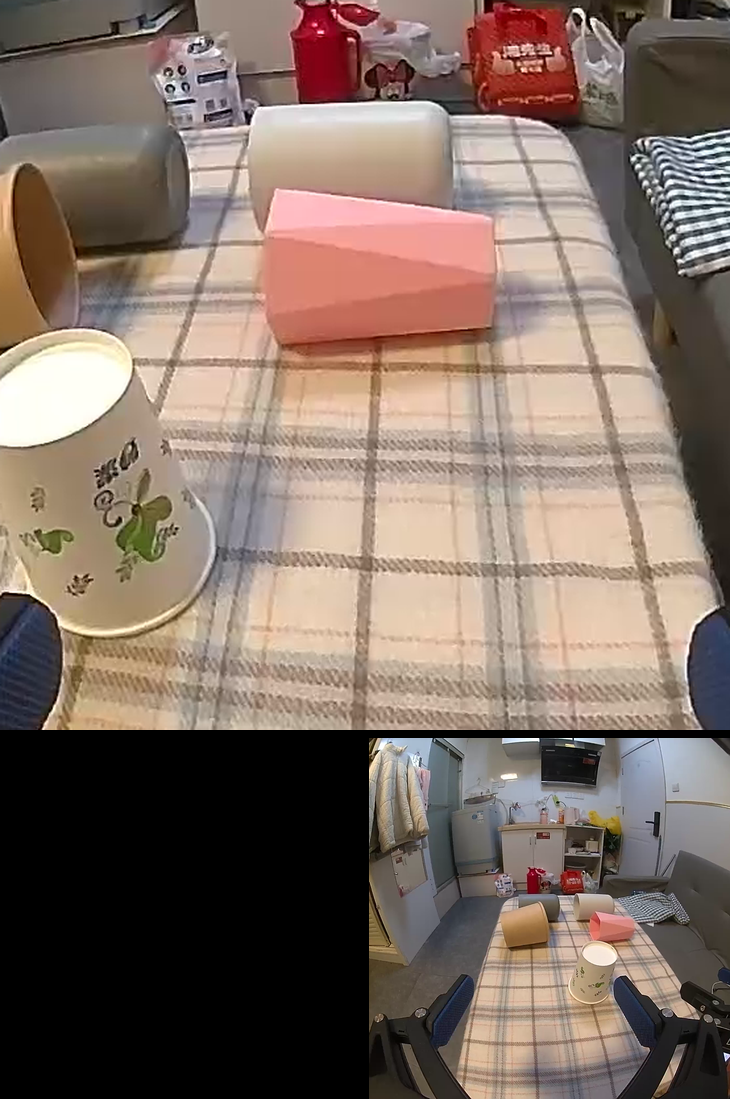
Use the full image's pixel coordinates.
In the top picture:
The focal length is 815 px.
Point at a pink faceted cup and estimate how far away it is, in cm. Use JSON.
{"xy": [380, 264], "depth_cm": 33.2}
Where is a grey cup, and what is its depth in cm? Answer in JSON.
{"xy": [100, 180], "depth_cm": 41.0}
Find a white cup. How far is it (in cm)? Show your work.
Position in the image: (352, 159)
Edges: (249, 168), (453, 148)
Size in pixels = √((453 − 249)² + (168 − 148)²) = 205 px
True size ≈ 10.4 cm
Distance = focal length × true size / size in pixels = 815 × 10.4 / 205 = 41.3 cm
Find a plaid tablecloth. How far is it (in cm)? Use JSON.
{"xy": [380, 680], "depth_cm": 23.4}
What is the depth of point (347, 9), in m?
1.582
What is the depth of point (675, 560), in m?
0.259
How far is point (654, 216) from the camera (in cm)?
91.2
